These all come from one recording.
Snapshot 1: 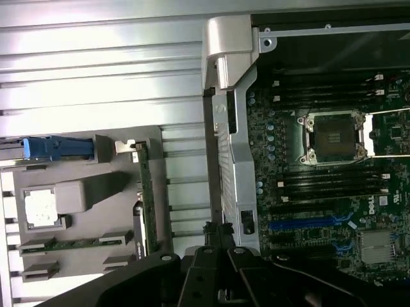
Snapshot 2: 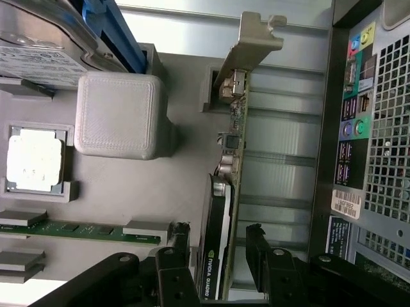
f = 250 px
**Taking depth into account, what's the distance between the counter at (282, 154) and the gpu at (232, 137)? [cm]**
9.5 cm

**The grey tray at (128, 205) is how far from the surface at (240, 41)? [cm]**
17.7 cm

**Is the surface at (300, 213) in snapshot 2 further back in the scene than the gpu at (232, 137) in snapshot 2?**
yes

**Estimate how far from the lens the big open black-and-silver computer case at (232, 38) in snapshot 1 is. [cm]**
20.2 cm

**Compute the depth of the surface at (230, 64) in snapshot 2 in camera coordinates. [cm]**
13.5 cm

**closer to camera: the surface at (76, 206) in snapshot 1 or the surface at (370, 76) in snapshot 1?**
the surface at (76, 206) in snapshot 1

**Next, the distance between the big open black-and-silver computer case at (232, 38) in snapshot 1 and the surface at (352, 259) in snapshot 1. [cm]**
35.0 cm

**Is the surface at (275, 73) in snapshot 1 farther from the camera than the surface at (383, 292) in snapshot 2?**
yes

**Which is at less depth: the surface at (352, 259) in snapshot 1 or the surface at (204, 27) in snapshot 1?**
the surface at (204, 27) in snapshot 1

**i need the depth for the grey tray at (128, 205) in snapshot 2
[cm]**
23.0 cm

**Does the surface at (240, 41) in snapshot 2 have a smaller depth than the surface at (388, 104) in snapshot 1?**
yes

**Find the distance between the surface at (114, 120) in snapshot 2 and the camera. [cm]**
8.5 cm

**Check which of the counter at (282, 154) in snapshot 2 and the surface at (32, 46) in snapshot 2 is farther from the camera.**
the counter at (282, 154) in snapshot 2

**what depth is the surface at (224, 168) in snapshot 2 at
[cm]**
16.0 cm

